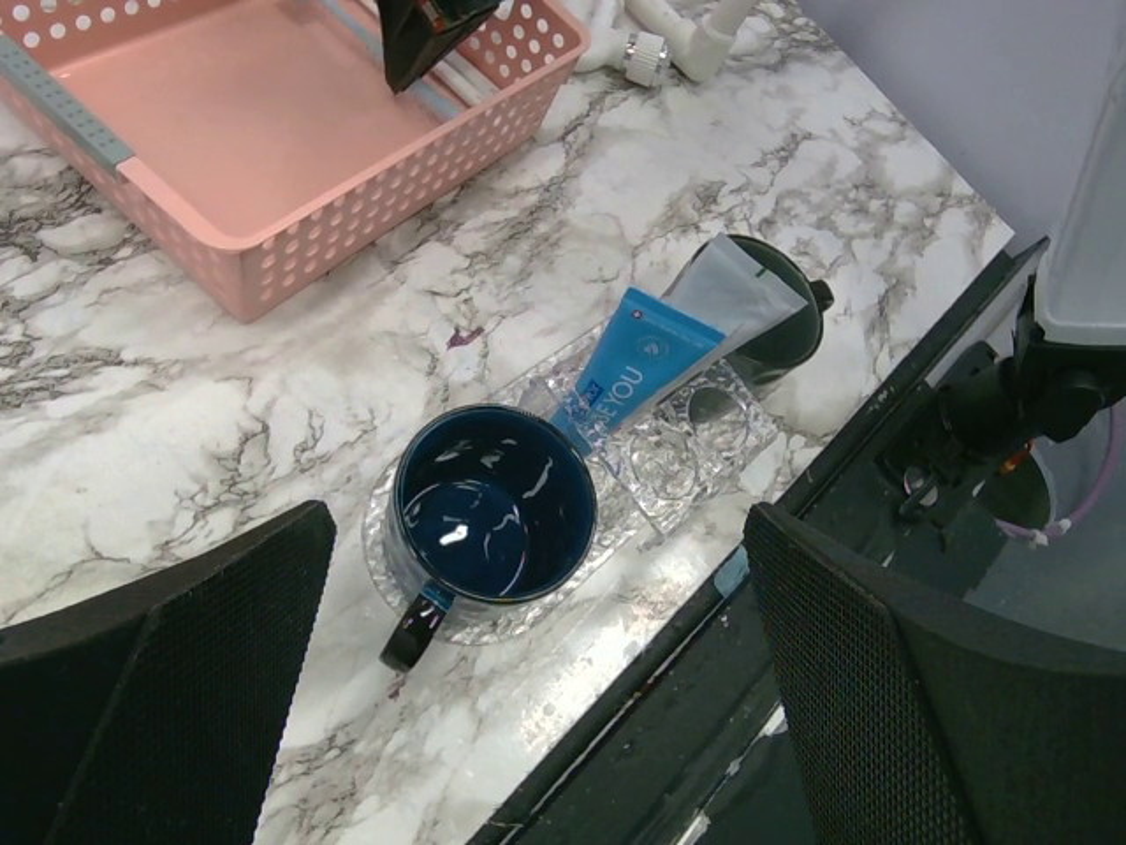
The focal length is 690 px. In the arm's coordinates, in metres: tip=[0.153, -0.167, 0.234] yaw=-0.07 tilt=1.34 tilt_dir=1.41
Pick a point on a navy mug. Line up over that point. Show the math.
Navy mug: pixel (489, 520)
Going straight down, the gripper lands at: (426, 630)
Gap right in the image ≈ 0.040 m
Gap up in the image ≈ 0.072 m
Image right, in the arm's axes = (cos(yaw), sin(yaw)) = (cos(-0.07), sin(-0.07)) = (0.998, -0.070)
Image up, in the arm's axes = (-sin(yaw), cos(yaw)) = (0.070, 0.998)
Move = gap right × image right + gap up × image up = 0.040 × (0.998, -0.070) + 0.072 × (0.070, 0.998) = (0.045, 0.069) m
New position = tip + move = (0.153, -0.167) + (0.045, 0.069) = (0.198, -0.098) m
Distance to move = √(0.045² + 0.069²) = 0.082 m
Lined up before the move (within 0.02 m)? 0.082 ≥ 0.02, so no
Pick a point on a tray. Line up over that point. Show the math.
Tray: pixel (240, 127)
Going straight down, the gripper lands at: (426, 630)
Gap right in the image ≈ -0.131 m
Gap up in the image ≈ 0.308 m
Image right, in the arm's axes = (cos(yaw), sin(yaw)) = (cos(-0.07), sin(-0.07)) = (0.998, -0.070)
Image up, in the arm's axes = (-sin(yaw), cos(yaw)) = (0.070, 0.998)
Move = gap right × image right + gap up × image up = -0.131 × (0.998, -0.070) + 0.308 × (0.070, 0.998) = (-0.109, 0.317) m
New position = tip + move = (0.153, -0.167) + (-0.109, 0.317) = (0.044, 0.150) m
Distance to move = √((-0.109)² + 0.317²) = 0.335 m
Lined up before the move (within 0.02 m)? 0.335 ≥ 0.02, so no
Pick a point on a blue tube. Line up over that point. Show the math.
Blue tube: pixel (651, 344)
Going straight down, the gripper lands at: (426, 630)
Gap right in the image ≈ 0.076 m
Gap up in the image ≈ 0.115 m
Image right, in the arm's axes = (cos(yaw), sin(yaw)) = (cos(-0.07), sin(-0.07)) = (0.998, -0.070)
Image up, in the arm's axes = (-sin(yaw), cos(yaw)) = (0.070, 0.998)
Move = gap right × image right + gap up × image up = 0.076 × (0.998, -0.070) + 0.115 × (0.070, 0.998) = (0.084, 0.109) m
New position = tip + move = (0.153, -0.167) + (0.084, 0.109) = (0.237, -0.058) m
Distance to move = √(0.084² + 0.109²) = 0.138 m
Lined up before the move (within 0.02 m)? 0.138 ≥ 0.02, so no
